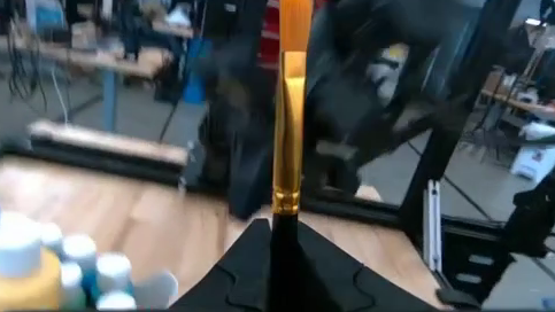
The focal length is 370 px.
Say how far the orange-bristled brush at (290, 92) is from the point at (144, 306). 0.32 m
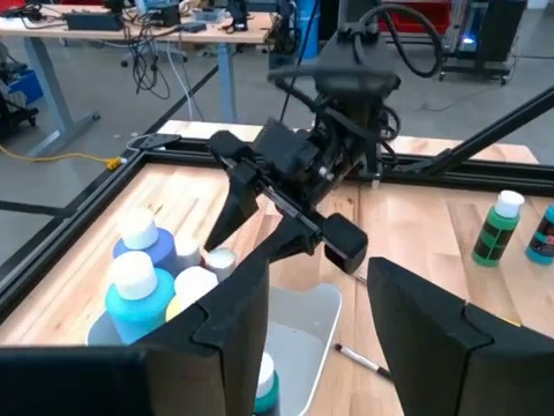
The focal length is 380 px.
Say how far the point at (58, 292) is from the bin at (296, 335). 0.29 m
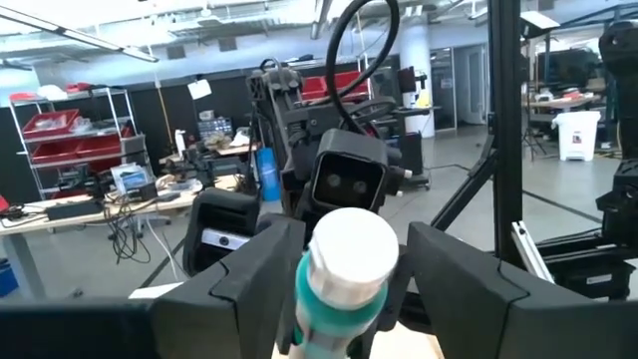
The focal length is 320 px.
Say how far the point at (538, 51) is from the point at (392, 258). 6.05 m
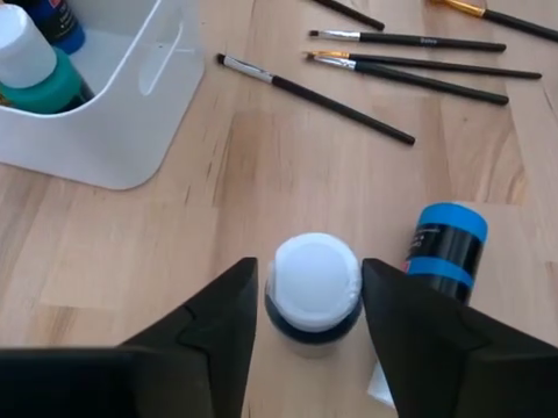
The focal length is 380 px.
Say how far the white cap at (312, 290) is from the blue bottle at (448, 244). 0.10 m
